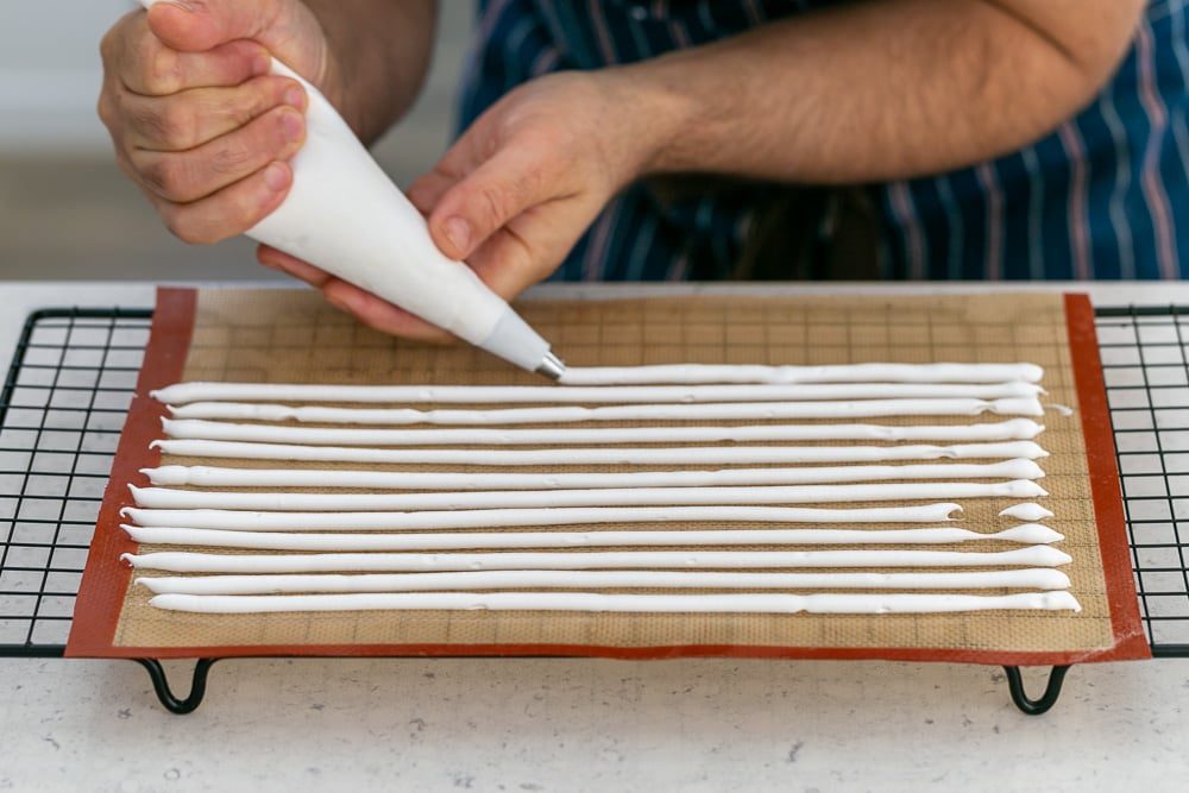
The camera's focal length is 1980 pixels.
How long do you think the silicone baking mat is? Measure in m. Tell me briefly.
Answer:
Measured along its longest side, the silicone baking mat is about 0.405 m.
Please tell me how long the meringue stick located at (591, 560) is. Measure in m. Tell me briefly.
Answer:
Lengthwise, the meringue stick located at (591, 560) comes in at around 0.356 m.
